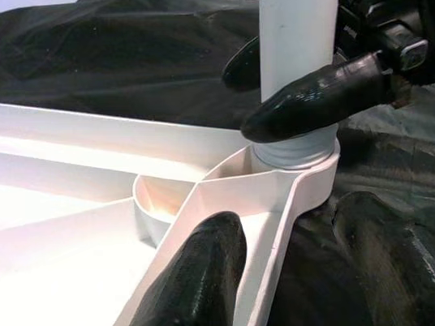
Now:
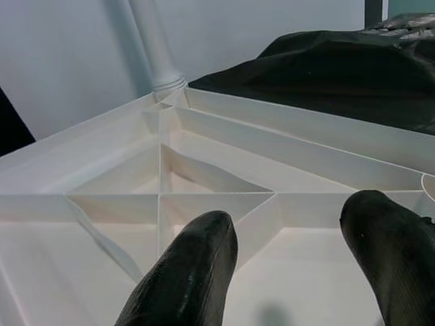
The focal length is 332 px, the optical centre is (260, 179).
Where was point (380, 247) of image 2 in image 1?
on the gripper
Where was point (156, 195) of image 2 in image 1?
out of view
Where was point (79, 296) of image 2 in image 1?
out of view
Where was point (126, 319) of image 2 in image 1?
on the gripper
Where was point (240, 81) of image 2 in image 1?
out of view
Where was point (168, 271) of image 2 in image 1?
on the gripper
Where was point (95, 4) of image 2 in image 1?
out of view
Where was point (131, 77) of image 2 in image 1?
out of view
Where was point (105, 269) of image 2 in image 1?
out of view
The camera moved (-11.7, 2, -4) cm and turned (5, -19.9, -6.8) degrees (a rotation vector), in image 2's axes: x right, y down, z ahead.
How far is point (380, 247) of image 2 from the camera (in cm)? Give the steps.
Match in image 1: it moves with the camera, so can't triangulate
Depth by eye ≈ 8.0 cm
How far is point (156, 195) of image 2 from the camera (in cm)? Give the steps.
Match in image 1: out of view, so can't triangulate
Depth by eye ≈ 23.1 cm
